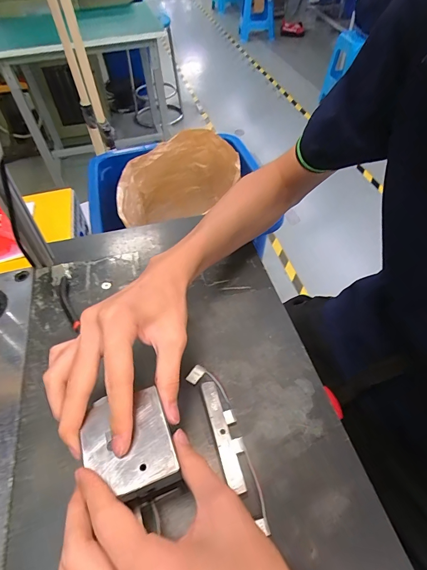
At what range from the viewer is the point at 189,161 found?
1017 mm

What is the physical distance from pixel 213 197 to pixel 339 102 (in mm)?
815

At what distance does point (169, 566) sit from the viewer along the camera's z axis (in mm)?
153

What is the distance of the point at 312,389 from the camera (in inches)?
13.13

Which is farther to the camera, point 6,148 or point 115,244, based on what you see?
point 6,148

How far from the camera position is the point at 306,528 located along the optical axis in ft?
0.864

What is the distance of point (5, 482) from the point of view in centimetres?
28.5

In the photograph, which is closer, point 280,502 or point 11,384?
point 280,502

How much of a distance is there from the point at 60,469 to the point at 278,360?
228 millimetres

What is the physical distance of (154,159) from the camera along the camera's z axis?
927mm

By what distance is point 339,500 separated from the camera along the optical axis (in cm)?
27.6

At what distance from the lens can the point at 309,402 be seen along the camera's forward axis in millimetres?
326

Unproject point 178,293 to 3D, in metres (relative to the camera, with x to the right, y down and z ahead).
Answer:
(-0.030, 0.007, 0.286)

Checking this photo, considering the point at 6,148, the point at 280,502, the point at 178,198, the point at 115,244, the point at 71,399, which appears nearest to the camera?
the point at 71,399

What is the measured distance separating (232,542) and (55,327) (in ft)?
0.983

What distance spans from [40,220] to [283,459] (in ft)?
2.049

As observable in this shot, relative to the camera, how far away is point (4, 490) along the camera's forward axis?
11.11 inches

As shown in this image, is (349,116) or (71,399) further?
(349,116)

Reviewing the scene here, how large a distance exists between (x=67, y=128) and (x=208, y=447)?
2787 millimetres

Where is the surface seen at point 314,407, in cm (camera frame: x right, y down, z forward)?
(9.9, 12.0, 32.3)

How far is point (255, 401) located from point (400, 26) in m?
0.351

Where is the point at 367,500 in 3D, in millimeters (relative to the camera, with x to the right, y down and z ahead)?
(129, 180, 276)

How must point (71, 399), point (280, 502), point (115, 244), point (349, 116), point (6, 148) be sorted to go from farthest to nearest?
point (6, 148) → point (115, 244) → point (349, 116) → point (280, 502) → point (71, 399)
